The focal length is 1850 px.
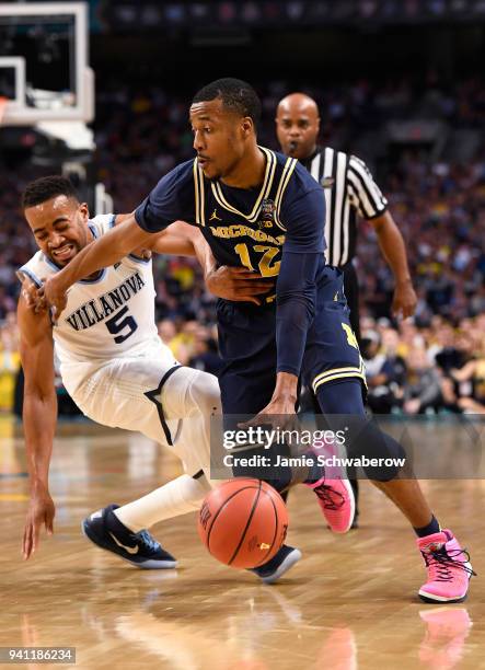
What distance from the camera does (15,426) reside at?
886 inches

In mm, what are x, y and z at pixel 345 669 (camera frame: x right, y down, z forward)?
(304, 988, 5462)

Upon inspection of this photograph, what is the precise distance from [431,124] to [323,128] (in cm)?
239

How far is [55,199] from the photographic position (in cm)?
792

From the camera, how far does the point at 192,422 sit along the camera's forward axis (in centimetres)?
810

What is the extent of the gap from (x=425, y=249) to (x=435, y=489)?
20.0 metres

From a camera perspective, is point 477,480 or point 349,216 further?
point 477,480

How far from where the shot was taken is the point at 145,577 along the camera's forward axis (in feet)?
26.3

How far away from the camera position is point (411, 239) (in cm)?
3320

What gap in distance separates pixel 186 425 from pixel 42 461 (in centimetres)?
98

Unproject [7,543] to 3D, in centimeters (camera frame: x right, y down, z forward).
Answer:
(-118, 104, 925)

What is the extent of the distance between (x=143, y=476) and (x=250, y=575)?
19.5 feet

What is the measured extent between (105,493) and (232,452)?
487 cm

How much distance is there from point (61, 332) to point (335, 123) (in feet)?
109

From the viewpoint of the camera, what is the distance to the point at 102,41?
44.3 m

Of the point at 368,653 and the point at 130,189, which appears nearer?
the point at 368,653

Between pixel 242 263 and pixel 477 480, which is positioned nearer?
pixel 242 263

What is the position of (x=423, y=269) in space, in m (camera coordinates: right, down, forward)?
(3.05, -1.10, 31.16)

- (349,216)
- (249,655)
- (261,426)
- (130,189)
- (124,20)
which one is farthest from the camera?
(130,189)

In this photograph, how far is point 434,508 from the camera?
10.9 meters

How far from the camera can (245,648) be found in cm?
590

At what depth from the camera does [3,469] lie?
14917mm

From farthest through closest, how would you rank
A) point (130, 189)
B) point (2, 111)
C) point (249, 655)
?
point (130, 189) → point (2, 111) → point (249, 655)
